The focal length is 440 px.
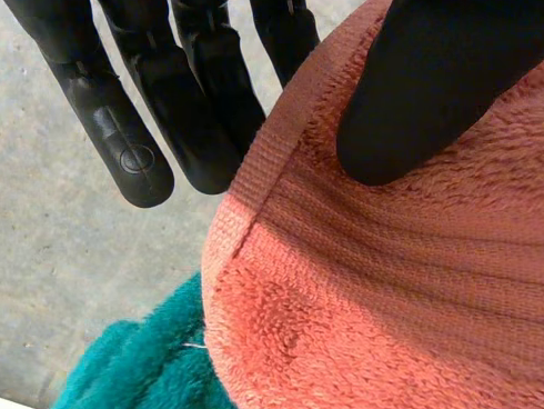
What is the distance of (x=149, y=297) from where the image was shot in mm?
512

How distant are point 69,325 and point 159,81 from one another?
43.7 cm

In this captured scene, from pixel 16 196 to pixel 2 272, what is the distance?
8.5cm

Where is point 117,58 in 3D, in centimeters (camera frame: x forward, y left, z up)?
(47.1, 17.0, 16.0)

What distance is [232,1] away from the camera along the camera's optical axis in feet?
1.649

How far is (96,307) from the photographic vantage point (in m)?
0.497

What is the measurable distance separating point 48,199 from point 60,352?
0.577ft

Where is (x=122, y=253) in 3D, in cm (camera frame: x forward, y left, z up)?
(49.8, 17.2, -5.7)

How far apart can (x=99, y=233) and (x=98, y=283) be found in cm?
5.8

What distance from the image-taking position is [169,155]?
502 mm

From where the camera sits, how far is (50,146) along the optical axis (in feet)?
1.521

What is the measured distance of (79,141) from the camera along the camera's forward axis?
1.547ft

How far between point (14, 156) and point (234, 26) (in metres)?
0.284

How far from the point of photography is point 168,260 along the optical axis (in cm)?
51.4

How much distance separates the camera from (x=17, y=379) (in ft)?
1.579

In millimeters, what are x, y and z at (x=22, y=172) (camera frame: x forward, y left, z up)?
(459, 267, 34)

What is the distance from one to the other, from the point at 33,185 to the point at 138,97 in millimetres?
148

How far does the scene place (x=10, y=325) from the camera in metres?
0.473
